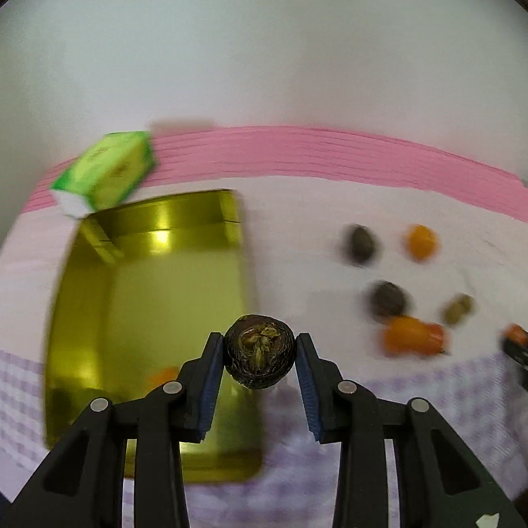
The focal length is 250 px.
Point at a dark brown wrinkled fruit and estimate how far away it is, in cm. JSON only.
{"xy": [260, 345], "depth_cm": 10.7}
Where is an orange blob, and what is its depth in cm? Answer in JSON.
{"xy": [420, 239], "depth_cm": 22.6}
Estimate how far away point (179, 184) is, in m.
0.304
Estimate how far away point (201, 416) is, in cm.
6.8
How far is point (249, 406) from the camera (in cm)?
17.5
